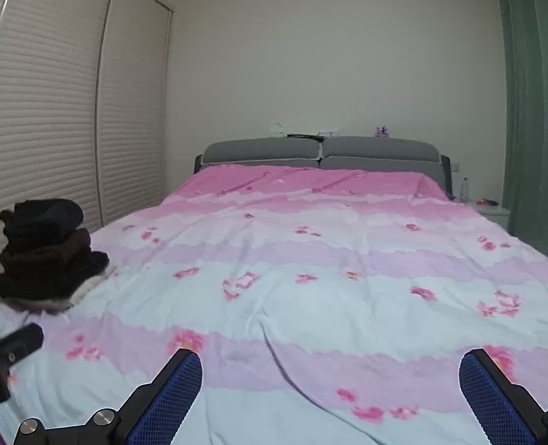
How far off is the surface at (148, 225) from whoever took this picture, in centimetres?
116.1 cm
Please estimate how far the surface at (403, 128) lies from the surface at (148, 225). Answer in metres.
2.018 m
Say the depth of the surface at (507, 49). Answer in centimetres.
175.8 cm
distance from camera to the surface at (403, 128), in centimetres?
227.3 cm
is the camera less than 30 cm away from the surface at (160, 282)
no
